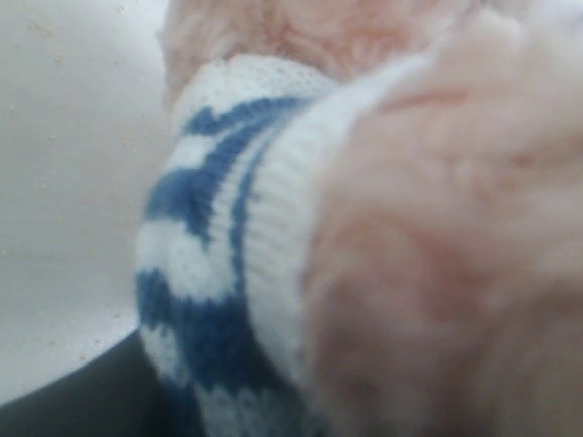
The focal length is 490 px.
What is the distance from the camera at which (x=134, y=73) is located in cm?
22.0

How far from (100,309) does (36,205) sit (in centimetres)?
5.1

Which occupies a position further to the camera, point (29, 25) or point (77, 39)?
point (77, 39)

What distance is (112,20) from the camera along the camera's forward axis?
0.206 m

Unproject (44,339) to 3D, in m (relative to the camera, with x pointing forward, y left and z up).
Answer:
(0.172, 0.084, -0.041)

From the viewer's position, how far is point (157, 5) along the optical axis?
0.239m

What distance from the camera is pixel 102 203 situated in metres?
0.199

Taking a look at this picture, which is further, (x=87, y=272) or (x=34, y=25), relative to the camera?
(x=87, y=272)

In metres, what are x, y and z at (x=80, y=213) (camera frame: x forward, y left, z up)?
(0.188, 0.080, 0.002)

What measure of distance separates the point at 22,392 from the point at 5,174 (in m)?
0.070

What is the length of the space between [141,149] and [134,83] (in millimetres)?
30

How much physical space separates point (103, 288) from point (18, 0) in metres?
0.108

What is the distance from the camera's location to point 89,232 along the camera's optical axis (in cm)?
19.2

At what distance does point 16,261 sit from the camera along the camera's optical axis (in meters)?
0.161

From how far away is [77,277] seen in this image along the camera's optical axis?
18.6 centimetres

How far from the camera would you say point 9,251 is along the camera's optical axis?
0.158 metres

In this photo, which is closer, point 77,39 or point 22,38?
point 22,38

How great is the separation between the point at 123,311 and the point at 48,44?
0.356 ft

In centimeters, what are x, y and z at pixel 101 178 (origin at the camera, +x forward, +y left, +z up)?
(19.9, 7.6, 1.6)

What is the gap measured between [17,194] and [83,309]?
5.2 cm

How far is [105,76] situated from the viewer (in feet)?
0.662
